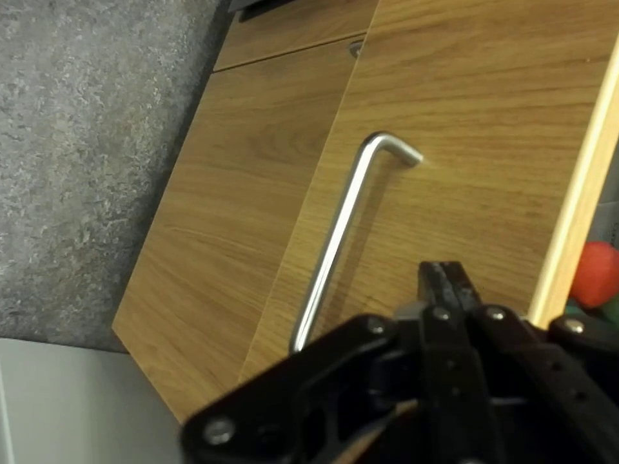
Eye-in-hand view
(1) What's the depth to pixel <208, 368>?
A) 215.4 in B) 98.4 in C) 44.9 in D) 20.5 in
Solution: D
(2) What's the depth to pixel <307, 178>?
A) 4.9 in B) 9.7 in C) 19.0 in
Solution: C
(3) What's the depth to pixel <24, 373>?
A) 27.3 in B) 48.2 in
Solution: A
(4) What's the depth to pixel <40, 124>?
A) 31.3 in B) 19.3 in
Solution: A
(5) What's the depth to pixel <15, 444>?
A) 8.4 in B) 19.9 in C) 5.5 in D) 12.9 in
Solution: B
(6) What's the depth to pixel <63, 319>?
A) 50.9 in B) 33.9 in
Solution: B
